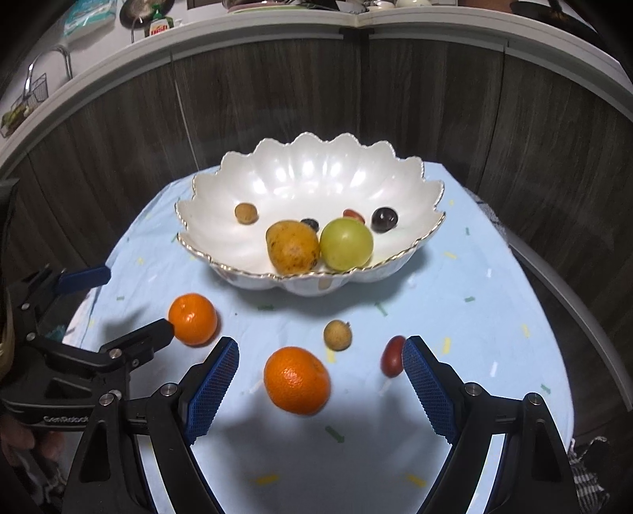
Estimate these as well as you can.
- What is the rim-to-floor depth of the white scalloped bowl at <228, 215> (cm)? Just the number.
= 6.3
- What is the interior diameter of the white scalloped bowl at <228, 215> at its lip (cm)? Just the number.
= 27.0
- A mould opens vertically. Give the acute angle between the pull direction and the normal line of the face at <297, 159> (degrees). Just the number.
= 49
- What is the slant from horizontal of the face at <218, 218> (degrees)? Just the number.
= 50
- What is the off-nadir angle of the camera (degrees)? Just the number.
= 45
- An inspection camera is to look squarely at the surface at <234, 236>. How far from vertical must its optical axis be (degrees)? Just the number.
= 22
